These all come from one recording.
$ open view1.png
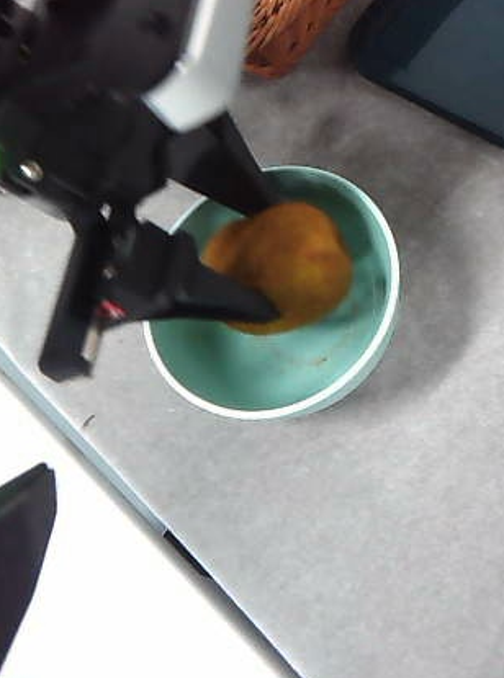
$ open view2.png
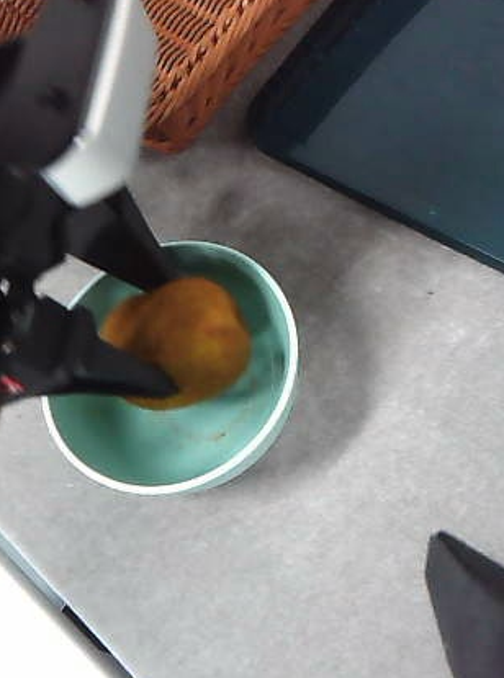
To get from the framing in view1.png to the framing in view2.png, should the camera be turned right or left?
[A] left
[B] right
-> B
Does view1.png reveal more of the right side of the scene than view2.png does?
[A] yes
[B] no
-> B
